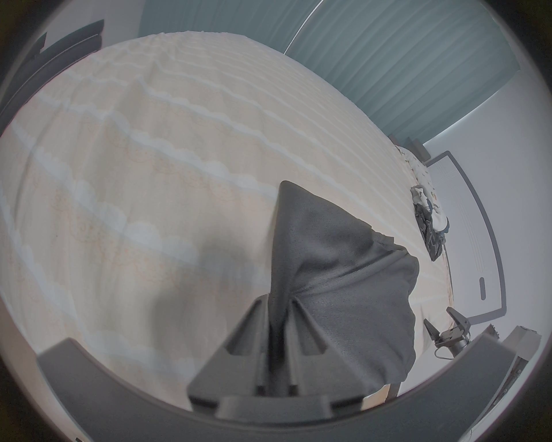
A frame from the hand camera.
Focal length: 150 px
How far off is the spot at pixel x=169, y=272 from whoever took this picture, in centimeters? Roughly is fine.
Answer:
8 centimeters
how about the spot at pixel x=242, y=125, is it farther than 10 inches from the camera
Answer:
no
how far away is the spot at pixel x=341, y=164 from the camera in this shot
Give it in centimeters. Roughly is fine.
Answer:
25 centimeters
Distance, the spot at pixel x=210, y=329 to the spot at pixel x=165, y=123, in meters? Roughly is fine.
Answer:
0.19 meters
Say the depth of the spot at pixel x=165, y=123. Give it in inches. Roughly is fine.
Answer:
4 inches
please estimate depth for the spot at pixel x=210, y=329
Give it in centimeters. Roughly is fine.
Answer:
8 centimeters
